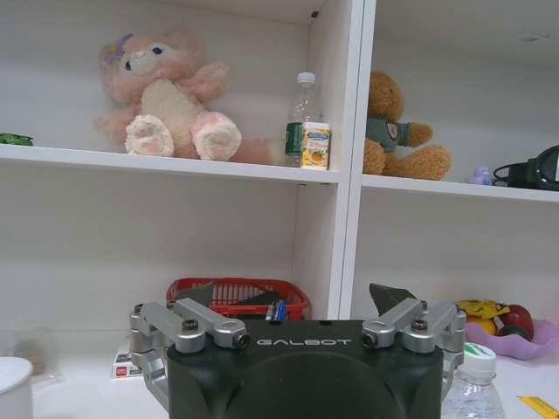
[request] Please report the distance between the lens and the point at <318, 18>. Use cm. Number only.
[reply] 67.5
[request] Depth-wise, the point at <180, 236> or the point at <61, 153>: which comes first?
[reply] point at <61, 153>
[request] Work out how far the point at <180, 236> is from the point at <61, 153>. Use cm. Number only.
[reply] 31.2
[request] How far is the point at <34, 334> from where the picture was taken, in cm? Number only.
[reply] 64.6
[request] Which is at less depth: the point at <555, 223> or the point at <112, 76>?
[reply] point at <112, 76>
